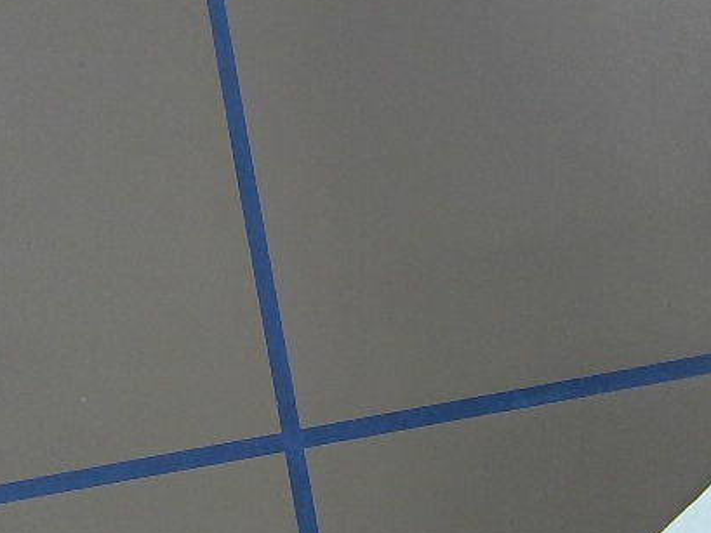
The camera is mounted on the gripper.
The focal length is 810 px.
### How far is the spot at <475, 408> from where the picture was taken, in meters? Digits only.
0.417

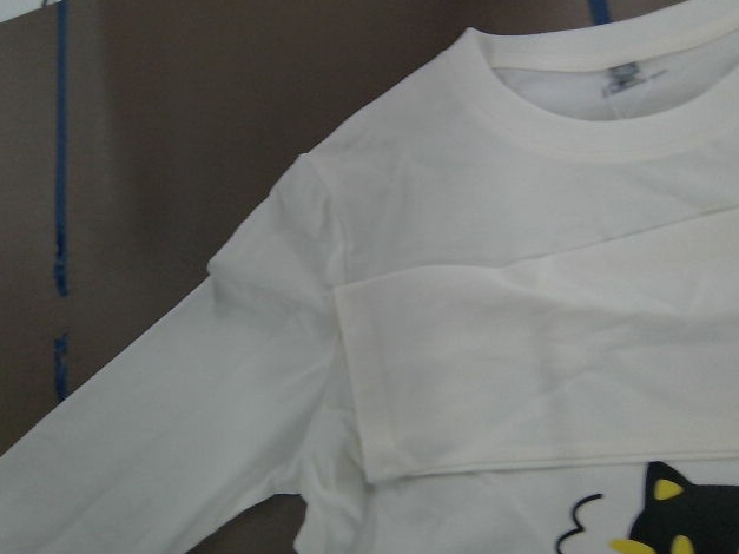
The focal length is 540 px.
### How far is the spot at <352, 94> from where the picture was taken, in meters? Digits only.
0.366

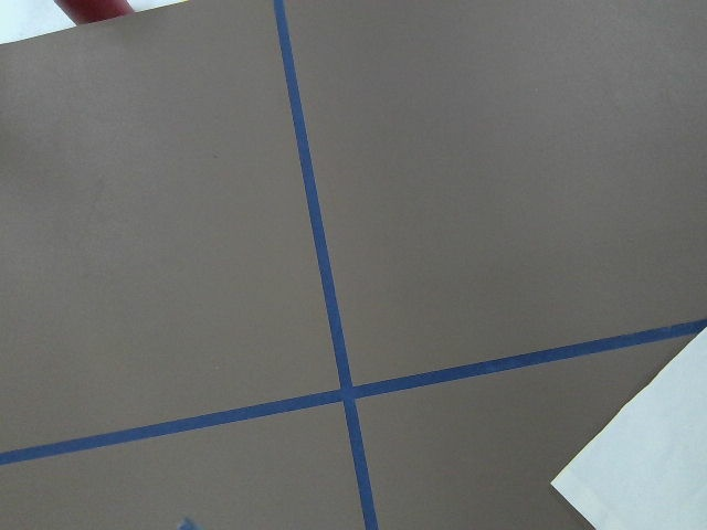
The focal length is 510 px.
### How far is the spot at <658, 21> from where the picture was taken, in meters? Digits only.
0.467

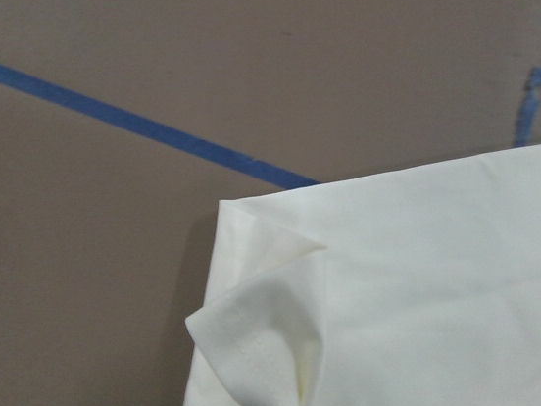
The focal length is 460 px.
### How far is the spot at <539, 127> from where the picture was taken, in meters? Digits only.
0.271

